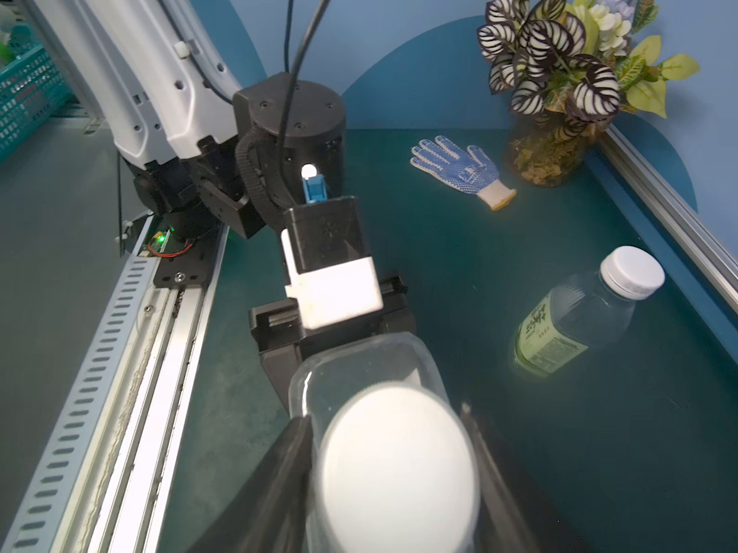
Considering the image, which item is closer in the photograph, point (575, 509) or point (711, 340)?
point (575, 509)

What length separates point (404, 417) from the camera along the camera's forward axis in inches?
3.04

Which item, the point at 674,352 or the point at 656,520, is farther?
the point at 674,352

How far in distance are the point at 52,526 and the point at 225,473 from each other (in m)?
0.148

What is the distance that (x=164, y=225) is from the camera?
49.1cm

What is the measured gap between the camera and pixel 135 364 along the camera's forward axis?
1.282 ft

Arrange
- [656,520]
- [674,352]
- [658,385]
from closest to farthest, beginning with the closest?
1. [656,520]
2. [658,385]
3. [674,352]

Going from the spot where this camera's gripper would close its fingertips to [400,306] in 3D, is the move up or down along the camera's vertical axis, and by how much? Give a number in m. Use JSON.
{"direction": "up", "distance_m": 0.028}

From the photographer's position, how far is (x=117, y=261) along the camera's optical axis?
18.37 inches

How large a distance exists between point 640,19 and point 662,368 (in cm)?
52.4

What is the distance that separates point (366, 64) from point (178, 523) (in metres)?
0.701

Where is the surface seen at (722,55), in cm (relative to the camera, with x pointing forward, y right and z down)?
(42.2, 52.5, -30.4)

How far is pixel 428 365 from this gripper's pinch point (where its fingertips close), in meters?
0.040

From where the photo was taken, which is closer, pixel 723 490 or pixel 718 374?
pixel 723 490

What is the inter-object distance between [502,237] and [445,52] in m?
0.366

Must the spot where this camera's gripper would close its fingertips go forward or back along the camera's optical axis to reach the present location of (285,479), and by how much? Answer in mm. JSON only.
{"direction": "back", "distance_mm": 24}

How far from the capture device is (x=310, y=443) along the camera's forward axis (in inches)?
3.55

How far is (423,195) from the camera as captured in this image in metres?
0.581

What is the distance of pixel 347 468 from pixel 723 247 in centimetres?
66.3

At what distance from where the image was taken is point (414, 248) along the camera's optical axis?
20.10 inches

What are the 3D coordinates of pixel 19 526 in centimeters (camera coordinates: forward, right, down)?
(30.9, -31.9, 21.3)

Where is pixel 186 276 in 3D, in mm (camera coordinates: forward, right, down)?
(448, -256, -1)

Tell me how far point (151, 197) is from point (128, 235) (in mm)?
150

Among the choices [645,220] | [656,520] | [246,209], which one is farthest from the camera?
[645,220]

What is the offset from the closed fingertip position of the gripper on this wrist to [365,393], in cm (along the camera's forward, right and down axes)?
(-1.7, -0.9, -1.8)

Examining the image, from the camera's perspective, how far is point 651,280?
9.62 inches

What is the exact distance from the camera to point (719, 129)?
0.440 metres
